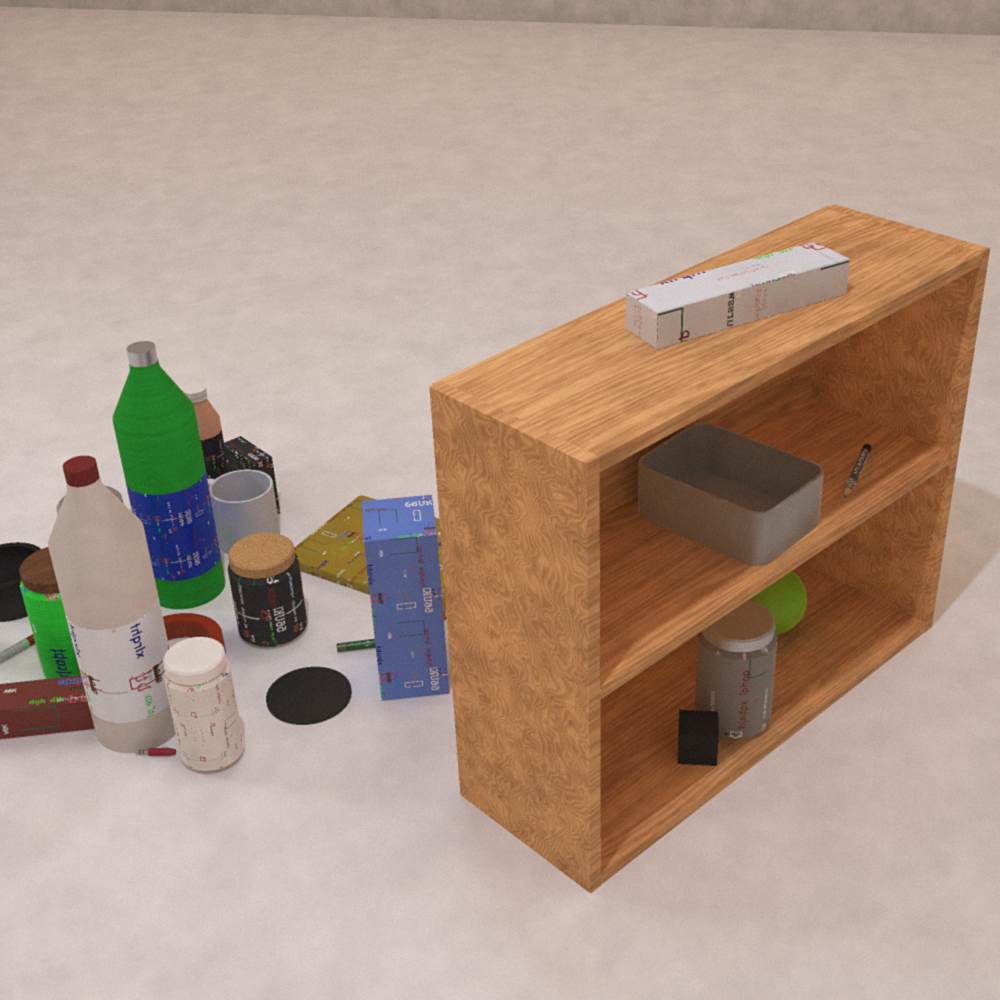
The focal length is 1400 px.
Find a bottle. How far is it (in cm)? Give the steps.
Location: (111, 611)
Endpoints: (65, 614), (156, 591)
Apparent size = √((156 − 65)² + (614 − 591)²) = 94 px
Actual size ≈ 8.6 cm
Depth = focal length × actual size ÷ apparent size = 1400 × 8.6 ÷ 94 = 128.1 cm
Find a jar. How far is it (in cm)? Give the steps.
Location: (203, 704)
Endpoints: (190, 638), (216, 769)
Apparent size = √((216 − 190)² + (769 − 638)²) = 134 px
Actual size ≈ 13.3 cm
Depth = focal length × actual size ÷ apparent size = 1400 × 13.3 ÷ 134 = 139.0 cm
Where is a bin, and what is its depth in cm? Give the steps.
Location: (735, 481)
Endpoints: (639, 460), (816, 526)
Apparent size = √((816 − 639)² + (526 − 460)²) = 189 px
Actual size ≈ 17.3 cm
Depth = focal length × actual size ÷ apparent size = 1400 × 17.3 ÷ 189 = 128.1 cm
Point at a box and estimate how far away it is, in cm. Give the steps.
Location: (735, 294)
Endpoints: (626, 325), (848, 264)
Apparent size = √((848 − 626)² + (325 − 264)²) = 230 px
Actual size ≈ 20.4 cm
Depth = focal length × actual size ÷ apparent size = 1400 × 20.4 ÷ 230 = 124.2 cm
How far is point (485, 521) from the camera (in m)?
1.12
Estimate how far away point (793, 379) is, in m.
1.47
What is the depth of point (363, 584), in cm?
161.4
